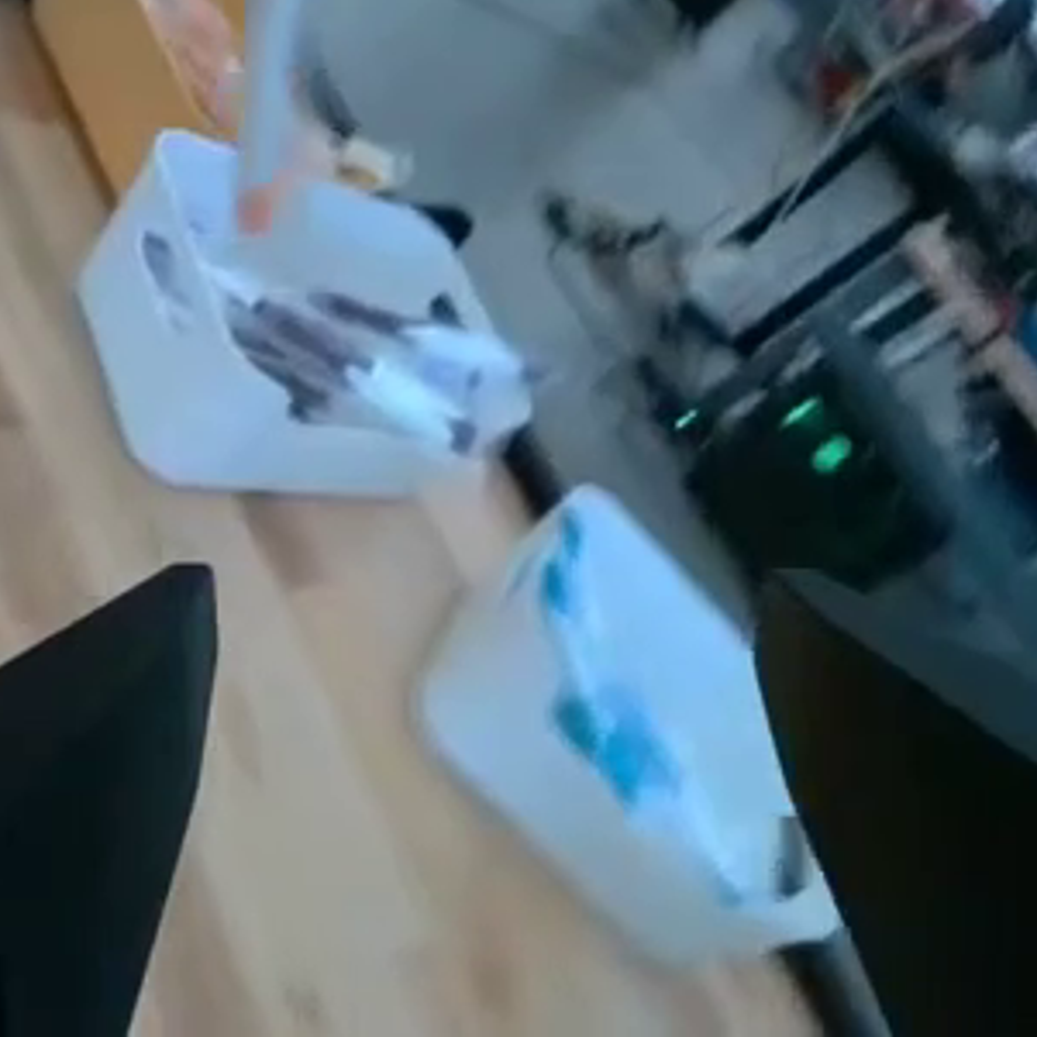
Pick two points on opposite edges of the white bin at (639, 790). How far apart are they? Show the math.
True size ~ 21.2 cm
Opposite edges: (487, 587), (833, 933)
Apparent size = sqrt((833 - 487)**2 + (933 - 587)**2) = 489 px
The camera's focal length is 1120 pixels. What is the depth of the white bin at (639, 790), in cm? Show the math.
Distance from the camera = focal length * true size / apparent size = 1120 * 21.2 / 489 = 48.6 cm
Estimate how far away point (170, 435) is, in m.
0.455
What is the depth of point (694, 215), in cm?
460.3
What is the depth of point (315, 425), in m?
0.470
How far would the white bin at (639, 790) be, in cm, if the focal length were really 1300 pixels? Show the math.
Distance from the camera = focal length * true size / apparent size = 1300 * 21.2 / 489 = 56.4 cm
